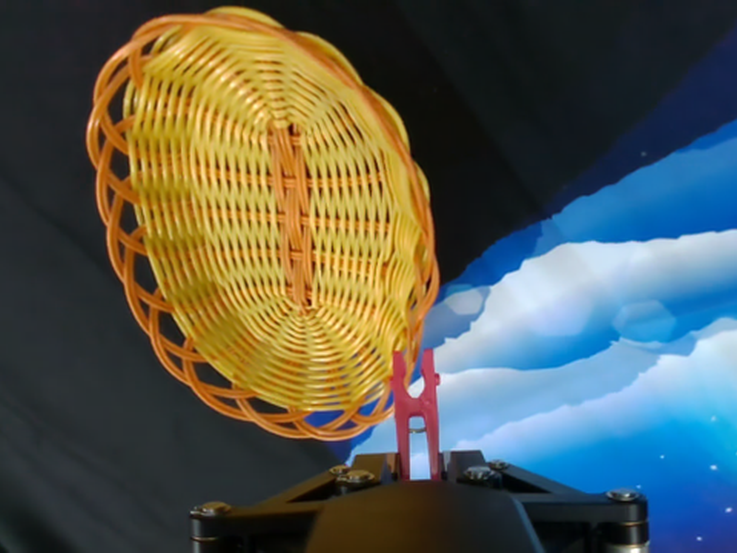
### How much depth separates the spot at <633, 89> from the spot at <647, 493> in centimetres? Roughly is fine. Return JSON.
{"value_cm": 12}

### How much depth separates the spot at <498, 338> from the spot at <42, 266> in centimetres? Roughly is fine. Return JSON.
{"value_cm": 8}

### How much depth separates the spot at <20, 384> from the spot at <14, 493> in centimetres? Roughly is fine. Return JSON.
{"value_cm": 8}

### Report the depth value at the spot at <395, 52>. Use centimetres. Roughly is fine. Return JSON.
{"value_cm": 27}

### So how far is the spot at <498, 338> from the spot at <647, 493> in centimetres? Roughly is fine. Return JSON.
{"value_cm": 13}

